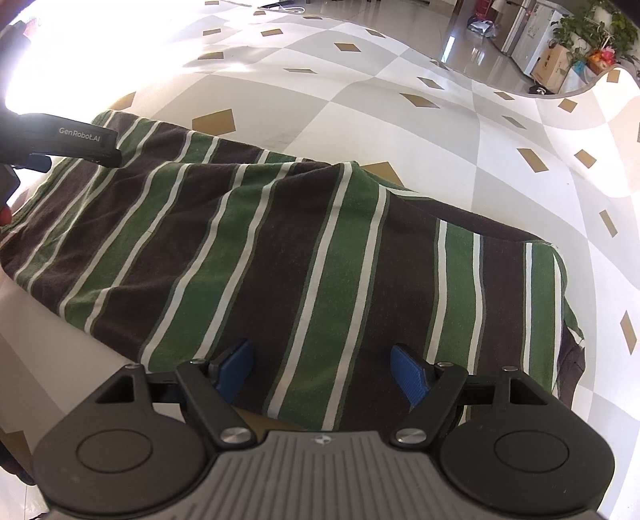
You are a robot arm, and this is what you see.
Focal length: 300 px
> Tell me: the spot at (x=375, y=26) or the spot at (x=379, y=215), which is nearer the camera?
spot at (x=379, y=215)
> distance camera the spot at (x=577, y=270)
(in millimeters)
227
> What's the distance between the spot at (x=237, y=75) and the spot at (x=375, y=26), in millimeters?
2057
> How far is the spot at (x=257, y=182) from me, looking through this camera, in millimeters?
198
> Quick one: depth of the spot at (x=208, y=93), in millimeters?
281
> Depth comparison between the spot at (x=237, y=75) and the spot at (x=515, y=384): which is farther?
spot at (x=237, y=75)
